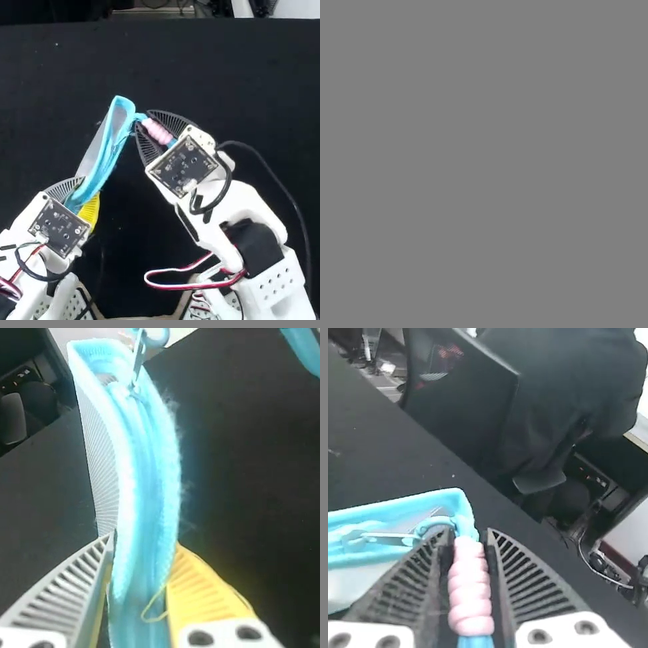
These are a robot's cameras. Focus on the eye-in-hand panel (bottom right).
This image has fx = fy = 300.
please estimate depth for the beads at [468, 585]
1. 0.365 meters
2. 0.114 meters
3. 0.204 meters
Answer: 2
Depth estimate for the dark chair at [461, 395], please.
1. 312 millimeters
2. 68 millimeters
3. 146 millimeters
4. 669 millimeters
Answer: 4
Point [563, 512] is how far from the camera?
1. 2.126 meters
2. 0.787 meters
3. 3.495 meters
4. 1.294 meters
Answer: 4
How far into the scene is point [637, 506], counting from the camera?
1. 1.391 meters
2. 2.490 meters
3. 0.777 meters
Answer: 1
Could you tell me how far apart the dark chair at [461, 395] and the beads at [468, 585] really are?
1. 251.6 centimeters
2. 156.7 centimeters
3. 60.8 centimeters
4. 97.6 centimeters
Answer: 3
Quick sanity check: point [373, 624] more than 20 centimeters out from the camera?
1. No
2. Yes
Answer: 1
